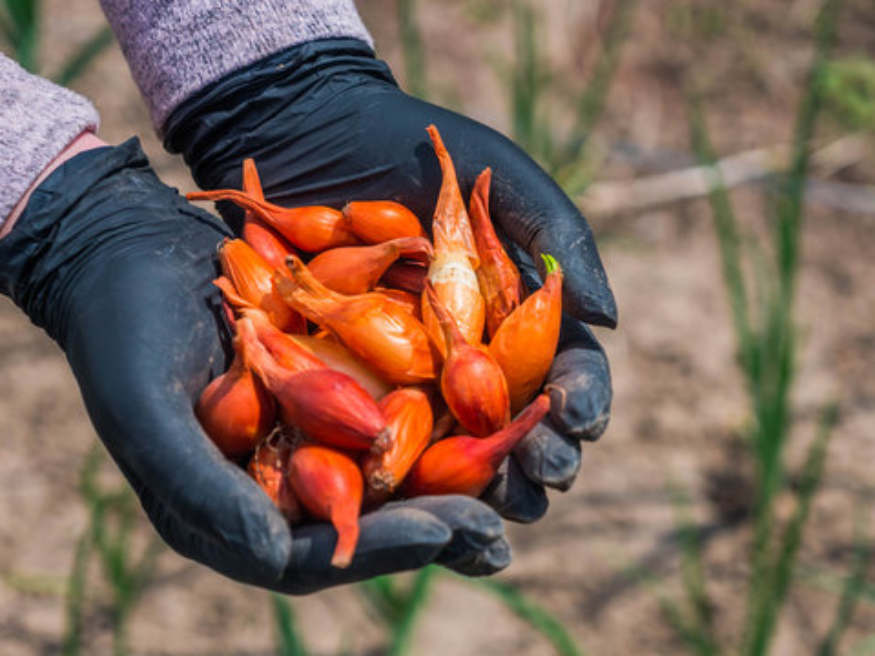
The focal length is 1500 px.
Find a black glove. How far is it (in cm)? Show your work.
Location: (163, 363)
Opposite edges: (31, 195), (363, 578)
Span in the image = sqrt((363 - 31)^2 + (578 - 195)^2) = 507 px
Actual span: about 15.8 cm
Depth = focal length * actual span / span in the image = 1500 * 15.8 / 507 = 46.7 cm
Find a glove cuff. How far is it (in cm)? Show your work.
Location: (263, 104)
Opposite edges: (170, 152), (369, 46)
Span in the image = sqrt((369 - 170)^2 + (152 - 46)^2) = 225 px
Actual span: about 8.5 cm
Depth = focal length * actual span / span in the image = 1500 * 8.5 / 225 = 56.7 cm
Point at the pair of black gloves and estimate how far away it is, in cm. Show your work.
Location: (177, 325)
Opposite edges: (24, 215), (604, 418)
Span in the image = sqrt((604 - 24)^2 + (418 - 215)^2) = 614 px
Actual span: about 20.4 cm
Depth = focal length * actual span / span in the image = 1500 * 20.4 / 614 = 49.8 cm
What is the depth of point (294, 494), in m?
0.457
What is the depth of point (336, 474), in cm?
44.5
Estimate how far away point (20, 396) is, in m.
0.703
